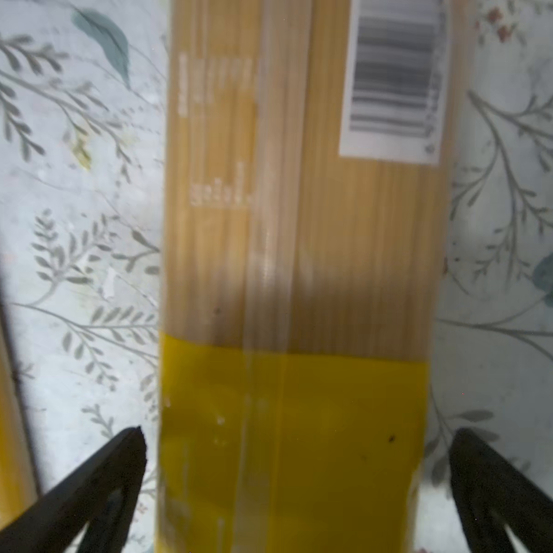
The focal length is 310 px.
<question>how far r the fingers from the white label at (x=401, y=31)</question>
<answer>10.8 centimeters</answer>
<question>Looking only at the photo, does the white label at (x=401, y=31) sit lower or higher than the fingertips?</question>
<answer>Higher</answer>
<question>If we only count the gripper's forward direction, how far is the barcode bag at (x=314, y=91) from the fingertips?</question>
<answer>2.0 centimeters</answer>
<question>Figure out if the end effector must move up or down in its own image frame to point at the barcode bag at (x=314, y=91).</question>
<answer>Up</answer>
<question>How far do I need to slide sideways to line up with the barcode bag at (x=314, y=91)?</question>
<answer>0.5 centimeters right</answer>
